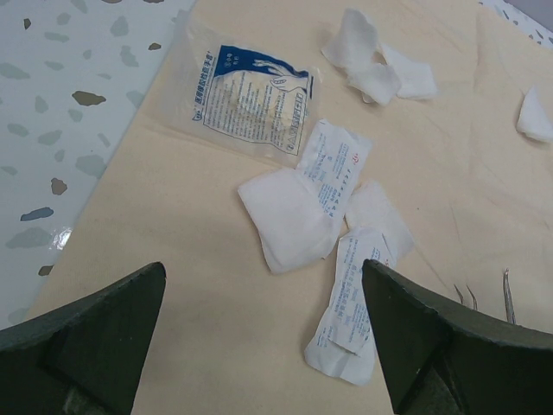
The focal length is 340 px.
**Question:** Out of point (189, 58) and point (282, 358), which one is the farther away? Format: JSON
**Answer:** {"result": "point (189, 58)"}

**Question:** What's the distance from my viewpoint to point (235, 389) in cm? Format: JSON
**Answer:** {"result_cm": 20.4}

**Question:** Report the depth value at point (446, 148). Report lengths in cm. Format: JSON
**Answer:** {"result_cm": 34.1}

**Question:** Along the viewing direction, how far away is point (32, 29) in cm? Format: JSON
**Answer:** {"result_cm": 22.3}

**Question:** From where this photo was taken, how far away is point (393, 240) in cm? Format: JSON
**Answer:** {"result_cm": 27.5}

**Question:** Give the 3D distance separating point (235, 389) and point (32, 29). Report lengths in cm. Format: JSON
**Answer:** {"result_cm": 26.9}

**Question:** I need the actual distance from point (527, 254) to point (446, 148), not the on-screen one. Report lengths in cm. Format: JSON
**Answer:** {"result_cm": 13.8}

